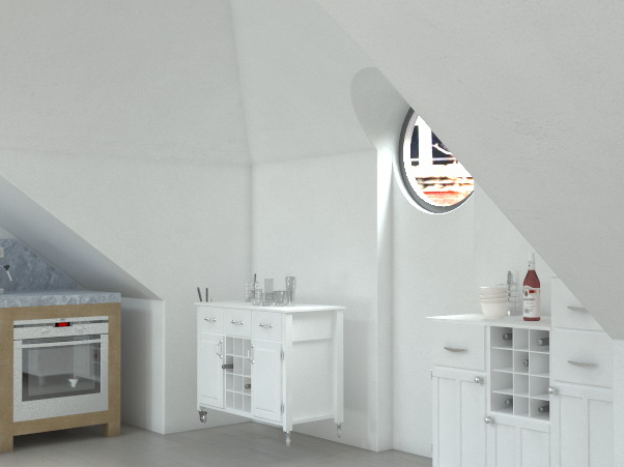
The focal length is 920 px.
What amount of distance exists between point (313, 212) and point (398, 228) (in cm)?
72

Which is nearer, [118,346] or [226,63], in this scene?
[226,63]

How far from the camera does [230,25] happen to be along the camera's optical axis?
552 cm

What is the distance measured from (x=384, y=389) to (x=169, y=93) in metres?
2.30

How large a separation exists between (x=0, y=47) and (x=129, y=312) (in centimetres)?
226

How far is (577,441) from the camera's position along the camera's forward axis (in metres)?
3.89

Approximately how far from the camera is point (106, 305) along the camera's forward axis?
6.24 m

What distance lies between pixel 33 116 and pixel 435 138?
124ft

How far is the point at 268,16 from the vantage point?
526cm

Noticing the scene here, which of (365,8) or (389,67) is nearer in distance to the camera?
(365,8)

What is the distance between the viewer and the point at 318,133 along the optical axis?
19.4 feet

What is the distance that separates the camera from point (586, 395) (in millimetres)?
3846

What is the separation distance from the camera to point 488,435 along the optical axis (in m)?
4.30

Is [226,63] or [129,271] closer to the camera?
[226,63]

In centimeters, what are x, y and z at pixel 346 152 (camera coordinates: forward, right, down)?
(591, 23, -52)

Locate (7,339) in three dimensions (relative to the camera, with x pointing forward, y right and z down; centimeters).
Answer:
(584, -188, 66)

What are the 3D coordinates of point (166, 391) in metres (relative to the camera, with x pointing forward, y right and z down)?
(6.34, -0.99, 1.08)

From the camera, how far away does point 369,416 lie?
5734 millimetres

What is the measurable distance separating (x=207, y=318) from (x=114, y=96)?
1.51 m

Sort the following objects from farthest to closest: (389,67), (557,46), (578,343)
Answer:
1. (578,343)
2. (389,67)
3. (557,46)

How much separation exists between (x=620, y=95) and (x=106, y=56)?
12.4ft

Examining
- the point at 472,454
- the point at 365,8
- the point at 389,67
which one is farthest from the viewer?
the point at 472,454

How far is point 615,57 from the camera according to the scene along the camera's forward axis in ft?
7.33
